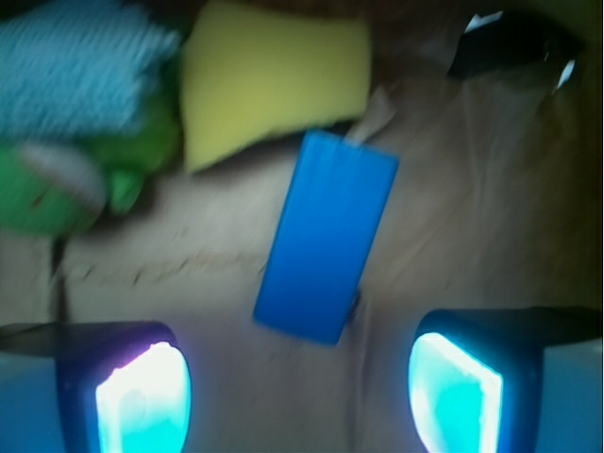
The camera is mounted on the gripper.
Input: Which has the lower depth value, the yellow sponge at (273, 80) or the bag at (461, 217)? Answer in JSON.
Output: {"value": "yellow sponge"}
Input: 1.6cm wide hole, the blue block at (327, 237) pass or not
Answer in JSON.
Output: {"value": false}
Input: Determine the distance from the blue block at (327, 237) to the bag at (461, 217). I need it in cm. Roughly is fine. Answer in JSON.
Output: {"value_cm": 6}
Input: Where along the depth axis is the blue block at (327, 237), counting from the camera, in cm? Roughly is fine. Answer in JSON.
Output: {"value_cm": 10}
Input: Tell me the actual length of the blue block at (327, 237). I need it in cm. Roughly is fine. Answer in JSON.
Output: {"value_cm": 6}
